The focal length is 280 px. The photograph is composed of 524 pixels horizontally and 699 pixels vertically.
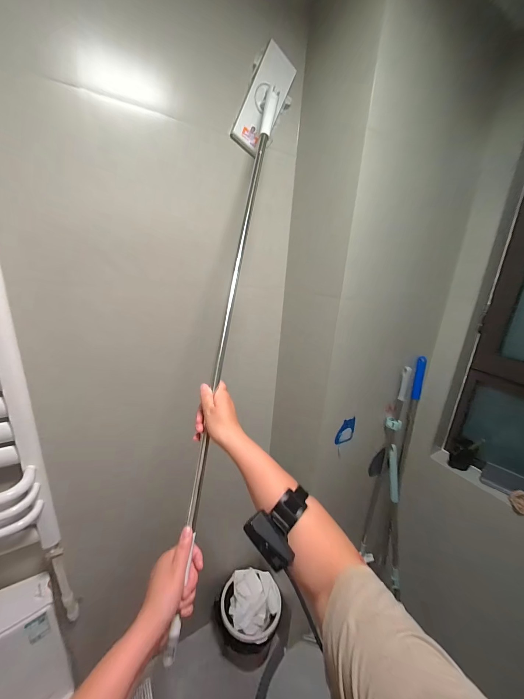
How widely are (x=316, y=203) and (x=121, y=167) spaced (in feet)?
1.747

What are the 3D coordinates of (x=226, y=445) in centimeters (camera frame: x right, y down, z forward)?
(-5.7, 15.4, 44.7)

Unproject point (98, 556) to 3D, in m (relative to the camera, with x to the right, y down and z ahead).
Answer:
(-0.610, 0.771, 1.042)

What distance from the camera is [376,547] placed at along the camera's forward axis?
1.191 meters

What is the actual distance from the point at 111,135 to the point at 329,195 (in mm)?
568

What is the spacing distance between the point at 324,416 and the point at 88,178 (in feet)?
3.064

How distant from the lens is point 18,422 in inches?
25.04

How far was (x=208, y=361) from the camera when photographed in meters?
1.121

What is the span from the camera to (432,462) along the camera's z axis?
1.217 m

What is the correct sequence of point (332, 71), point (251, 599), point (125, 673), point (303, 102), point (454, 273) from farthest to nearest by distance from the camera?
point (251, 599)
point (454, 273)
point (303, 102)
point (332, 71)
point (125, 673)

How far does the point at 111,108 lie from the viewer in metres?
0.651

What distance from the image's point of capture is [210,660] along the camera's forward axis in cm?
120.5

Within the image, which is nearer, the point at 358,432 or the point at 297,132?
the point at 297,132

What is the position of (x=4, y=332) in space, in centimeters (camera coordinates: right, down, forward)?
(-53.0, -3.4, 57.6)

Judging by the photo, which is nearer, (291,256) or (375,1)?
(375,1)

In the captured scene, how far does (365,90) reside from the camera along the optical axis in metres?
0.651

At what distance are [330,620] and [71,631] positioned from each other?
1.122 meters

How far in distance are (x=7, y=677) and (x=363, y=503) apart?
4.062 feet

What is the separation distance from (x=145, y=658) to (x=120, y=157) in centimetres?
96.7

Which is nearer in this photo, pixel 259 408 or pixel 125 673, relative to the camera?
pixel 125 673

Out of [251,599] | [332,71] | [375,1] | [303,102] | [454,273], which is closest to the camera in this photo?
[375,1]

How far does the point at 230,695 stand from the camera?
1.125 metres

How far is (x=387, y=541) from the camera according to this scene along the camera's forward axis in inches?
45.34
